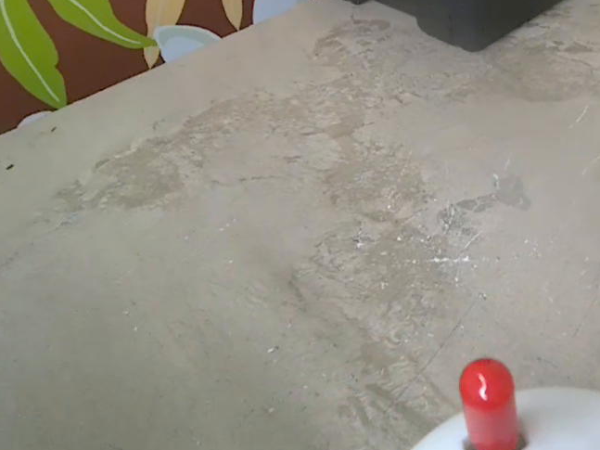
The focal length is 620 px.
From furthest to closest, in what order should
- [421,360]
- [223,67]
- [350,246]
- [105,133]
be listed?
[223,67] > [105,133] > [350,246] > [421,360]

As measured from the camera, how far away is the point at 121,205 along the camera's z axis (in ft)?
1.484

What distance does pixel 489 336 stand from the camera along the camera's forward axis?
0.951ft

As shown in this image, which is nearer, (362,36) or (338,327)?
(338,327)

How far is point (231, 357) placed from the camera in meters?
0.332

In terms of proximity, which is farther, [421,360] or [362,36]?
[362,36]

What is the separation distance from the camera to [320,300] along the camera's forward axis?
34.0 centimetres

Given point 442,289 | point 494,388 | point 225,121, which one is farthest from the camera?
point 225,121

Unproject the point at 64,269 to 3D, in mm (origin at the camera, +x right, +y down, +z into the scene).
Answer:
(-129, 22, 419)

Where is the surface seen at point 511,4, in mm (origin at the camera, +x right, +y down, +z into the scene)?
(169, -166, 469)

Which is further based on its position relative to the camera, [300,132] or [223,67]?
[223,67]

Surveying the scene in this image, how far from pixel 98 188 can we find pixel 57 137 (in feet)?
0.305

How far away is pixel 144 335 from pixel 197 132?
179 millimetres

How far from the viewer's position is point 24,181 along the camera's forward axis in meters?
0.505

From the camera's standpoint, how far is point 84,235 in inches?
17.25

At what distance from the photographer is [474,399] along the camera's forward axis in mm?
119

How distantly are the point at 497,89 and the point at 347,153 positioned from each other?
4.68 inches

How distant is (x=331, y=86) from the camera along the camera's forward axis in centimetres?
49.3

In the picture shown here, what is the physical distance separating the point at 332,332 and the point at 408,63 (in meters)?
0.251

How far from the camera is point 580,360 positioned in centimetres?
26.5

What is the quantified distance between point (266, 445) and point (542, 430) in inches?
7.18

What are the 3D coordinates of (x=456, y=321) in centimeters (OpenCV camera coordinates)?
(7.7, 4.4, 30.2)

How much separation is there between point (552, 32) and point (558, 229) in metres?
0.224
